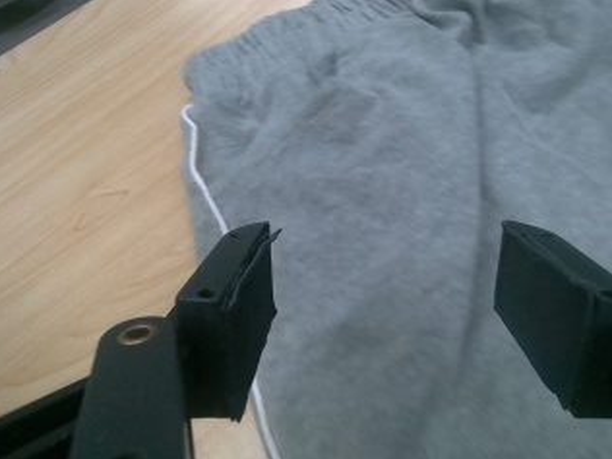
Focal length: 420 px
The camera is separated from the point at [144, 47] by 285 mm.
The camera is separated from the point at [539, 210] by 167 mm.
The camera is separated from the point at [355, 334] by 147 mm.
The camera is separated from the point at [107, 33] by 303 mm.
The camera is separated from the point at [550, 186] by 171 mm.
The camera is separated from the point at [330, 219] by 163 mm.
